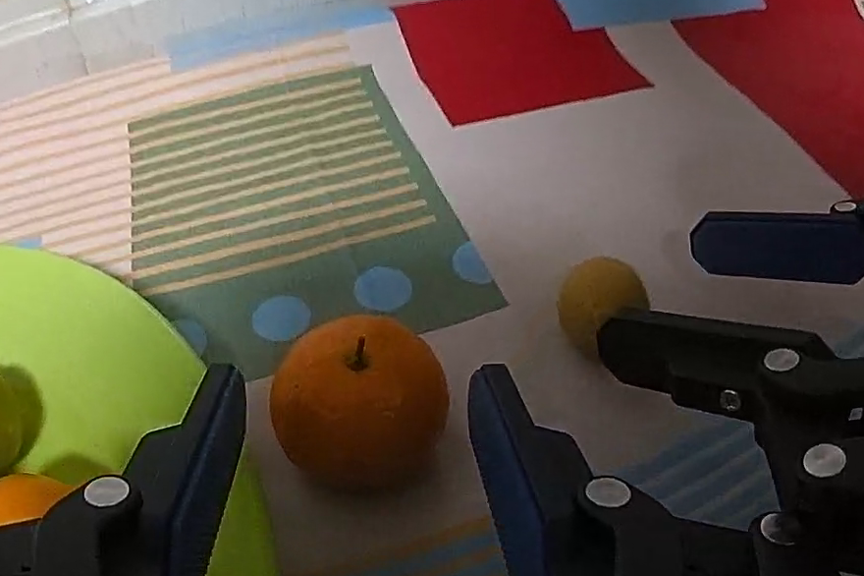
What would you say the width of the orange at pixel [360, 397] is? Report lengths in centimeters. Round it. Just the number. 4
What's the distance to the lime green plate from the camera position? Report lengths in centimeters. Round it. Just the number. 15
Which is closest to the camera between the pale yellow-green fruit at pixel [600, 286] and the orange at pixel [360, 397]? orange
